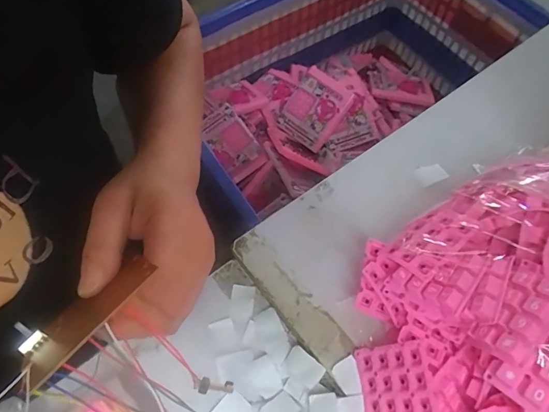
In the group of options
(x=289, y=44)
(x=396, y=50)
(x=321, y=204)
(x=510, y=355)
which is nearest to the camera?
(x=510, y=355)

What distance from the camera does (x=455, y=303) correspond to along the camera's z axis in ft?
0.89

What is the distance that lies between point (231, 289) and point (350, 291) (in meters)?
0.10

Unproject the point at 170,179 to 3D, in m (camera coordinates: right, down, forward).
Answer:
(-0.065, -0.017, 0.252)

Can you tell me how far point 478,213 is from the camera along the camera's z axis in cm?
30.4

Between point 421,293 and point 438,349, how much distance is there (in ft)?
0.14

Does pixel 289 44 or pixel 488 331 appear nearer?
pixel 488 331

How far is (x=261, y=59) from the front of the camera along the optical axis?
110.5 centimetres

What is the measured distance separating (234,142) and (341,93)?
26.5 cm

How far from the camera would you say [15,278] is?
0.857 ft

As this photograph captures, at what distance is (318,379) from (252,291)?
0.09 meters

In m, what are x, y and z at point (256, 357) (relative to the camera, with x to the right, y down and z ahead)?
(-0.015, 0.122, 0.330)

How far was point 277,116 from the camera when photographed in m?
0.99

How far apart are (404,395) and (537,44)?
440 millimetres

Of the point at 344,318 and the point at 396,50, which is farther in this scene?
the point at 396,50

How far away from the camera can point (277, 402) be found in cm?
31.4

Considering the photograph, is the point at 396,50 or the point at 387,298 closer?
the point at 387,298

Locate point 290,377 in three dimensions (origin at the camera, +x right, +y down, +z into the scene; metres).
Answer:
(0.012, 0.135, 0.324)

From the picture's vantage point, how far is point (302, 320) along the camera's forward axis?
0.33 m

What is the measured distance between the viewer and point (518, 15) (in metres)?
0.91

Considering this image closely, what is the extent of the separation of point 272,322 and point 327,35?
0.96 metres

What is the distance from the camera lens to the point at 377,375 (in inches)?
11.91

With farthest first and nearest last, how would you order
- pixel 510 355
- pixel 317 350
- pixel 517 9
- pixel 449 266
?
1. pixel 517 9
2. pixel 317 350
3. pixel 449 266
4. pixel 510 355
